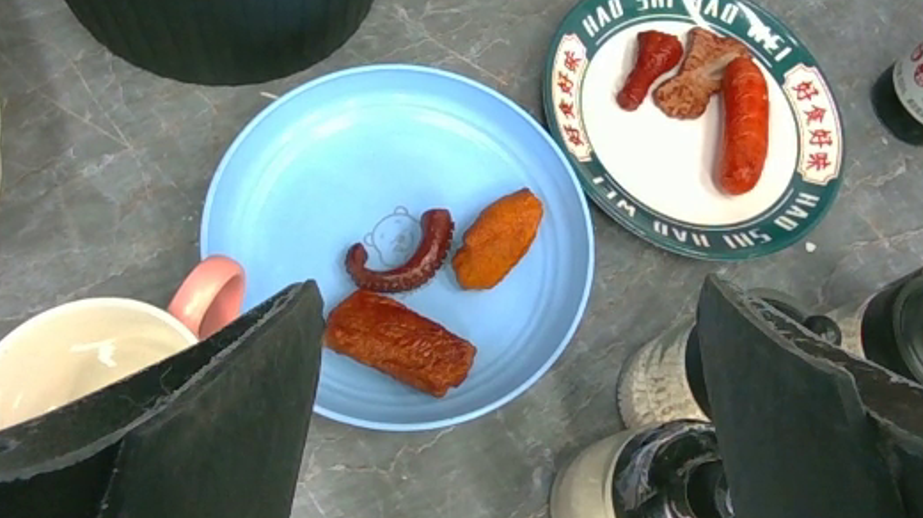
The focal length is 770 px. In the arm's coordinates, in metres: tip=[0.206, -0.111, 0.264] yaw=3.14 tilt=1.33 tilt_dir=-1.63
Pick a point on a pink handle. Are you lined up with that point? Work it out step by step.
Pink handle: at (208, 297)
Where the gripper would land if it went straight down: (404, 458)
Error right in the image ≈ -0.086 m
Error up in the image ≈ 0.049 m
Image right, in the arm's axes = (cos(yaw), sin(yaw)) = (cos(3.14), sin(3.14)) = (-1.000, 0.002)
Image up, in the arm's axes = (-sin(yaw), cos(yaw)) = (-0.002, -1.000)
Move = error right · image right + error up · image up = -0.086 · (-1.000, 0.002) + 0.049 · (-0.002, -1.000) = (0.086, -0.049) m
New position = tip + move = (0.206, -0.111) + (0.086, -0.049) = (0.292, -0.160) m
Length of the move = √(0.086² + (-0.049)²) = 0.099 m
Lined up (within 0.02 m)? 0.099 ≥ 0.02, so no
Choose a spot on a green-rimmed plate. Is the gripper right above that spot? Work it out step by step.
Green-rimmed plate: at (643, 155)
Where the gripper would land if it went straight down: (404, 458)
Error right in the image ≈ 0.135 m
Error up in the image ≈ 0.179 m
Image right, in the arm's axes = (cos(yaw), sin(yaw)) = (cos(3.14), sin(3.14)) = (-1.000, 0.002)
Image up, in the arm's axes = (-sin(yaw), cos(yaw)) = (-0.002, -1.000)
Move = error right · image right + error up · image up = 0.135 · (-1.000, 0.002) + 0.179 · (-0.002, -1.000) = (-0.135, -0.179) m
New position = tip + move = (0.206, -0.111) + (-0.135, -0.179) = (0.071, -0.290) m
Length of the move = √((-0.135)² + (-0.179)²) = 0.224 m
Lined up (within 0.02 m)? 0.224 ≥ 0.02, so no
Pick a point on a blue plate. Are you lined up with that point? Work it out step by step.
Blue plate: at (391, 142)
Where the gripper would land if it went straight down: (404, 458)
Error right in the image ≈ -0.017 m
Error up in the image ≈ 0.169 m
Image right, in the arm's axes = (cos(yaw), sin(yaw)) = (cos(3.14), sin(3.14)) = (-1.000, 0.002)
Image up, in the arm's axes = (-sin(yaw), cos(yaw)) = (-0.002, -1.000)
Move = error right · image right + error up · image up = -0.017 · (-1.000, 0.002) + 0.169 · (-0.002, -1.000) = (0.017, -0.169) m
New position = tip + move = (0.206, -0.111) + (0.017, -0.169) = (0.223, -0.280) m
Length of the move = √(0.017² + (-0.169)²) = 0.170 m
Lined up (within 0.02 m)? 0.170 ≥ 0.02, so no
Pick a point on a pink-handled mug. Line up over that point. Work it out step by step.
Pink-handled mug: at (98, 337)
Where the gripper would land if it went straight down: (404, 458)
Error right in the image ≈ -0.122 m
Error up in the image ≈ 0.030 m
Image right, in the arm's axes = (cos(yaw), sin(yaw)) = (cos(3.14), sin(3.14)) = (-1.000, 0.002)
Image up, in the arm's axes = (-sin(yaw), cos(yaw)) = (-0.002, -1.000)
Move = error right · image right + error up · image up = -0.122 · (-1.000, 0.002) + 0.030 · (-0.002, -1.000) = (0.122, -0.030) m
New position = tip + move = (0.206, -0.111) + (0.122, -0.030) = (0.328, -0.141) m
Length of the move = √(0.122² + (-0.030)²) = 0.126 m
Lined up to begin with (within 0.02 m)? 0.126 ≥ 0.02, so no
